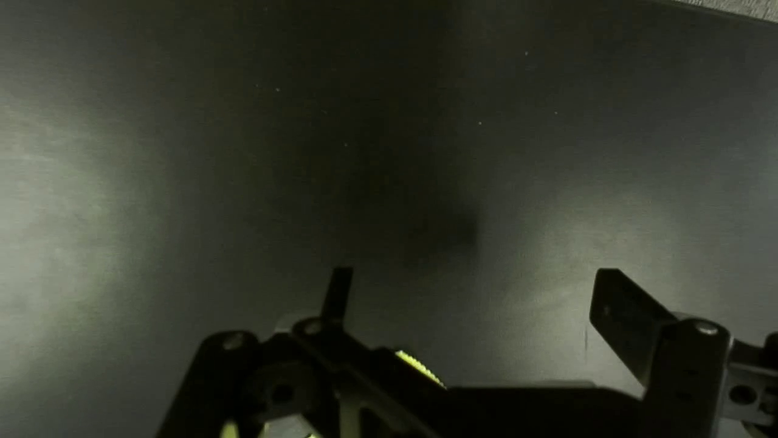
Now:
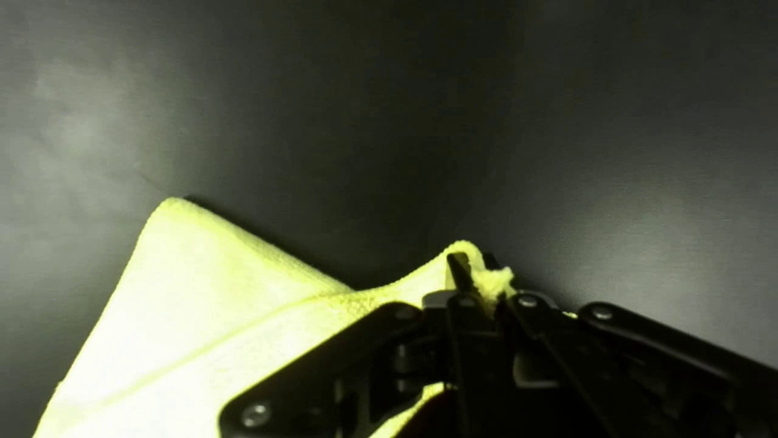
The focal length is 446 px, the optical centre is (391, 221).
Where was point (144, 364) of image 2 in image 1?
out of view
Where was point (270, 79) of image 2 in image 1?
[193, 294]
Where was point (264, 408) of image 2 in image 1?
on the gripper
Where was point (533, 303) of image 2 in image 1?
on the gripper
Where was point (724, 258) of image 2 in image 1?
hidden
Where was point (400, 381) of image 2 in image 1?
on the gripper
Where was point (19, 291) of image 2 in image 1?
out of view
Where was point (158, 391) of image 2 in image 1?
out of view
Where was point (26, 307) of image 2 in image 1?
out of view
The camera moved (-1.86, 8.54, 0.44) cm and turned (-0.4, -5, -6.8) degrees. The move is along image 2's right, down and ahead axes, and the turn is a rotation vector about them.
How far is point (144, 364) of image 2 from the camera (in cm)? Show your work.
Match in image 1: out of view, so can't triangulate
Estimated depth ≈ 20.4 cm
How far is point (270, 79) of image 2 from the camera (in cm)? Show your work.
Match in image 1: (193, 294)
Lens distortion: small
Corrected for the turn = (193, 294) rotated by (0.4, 5, 6.8) degrees = (231, 268)
Shift in y = 268 - 79 = 189 px
Pixels from centre = 268 - 221 = 47 px
Depth = (focal length * move down - pixels from centre * move ahead) / shift = (446 * 8.54 - 47 * 0.44) / 189 = (3808.84 - 20.68) / 189 = 3788.16 / 189 = 20.0 cm
